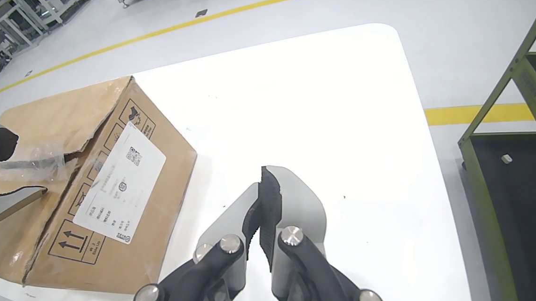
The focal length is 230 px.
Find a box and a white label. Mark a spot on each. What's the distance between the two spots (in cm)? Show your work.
Box: pixel (65, 113), depth ≈ 27.5 cm
White label: pixel (120, 178), depth ≈ 25.9 cm
Offset in the image plane ≈ 12.0 cm
Depth offset = 27.5 - 25.9 = 1.6 cm
Straight-line distance = √(offset in the image plane² + depth offset²) = √(12.0² + 1.6²) = 12.1 cm
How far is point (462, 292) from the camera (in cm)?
20.9
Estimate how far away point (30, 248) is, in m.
0.183
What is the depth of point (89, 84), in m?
2.089
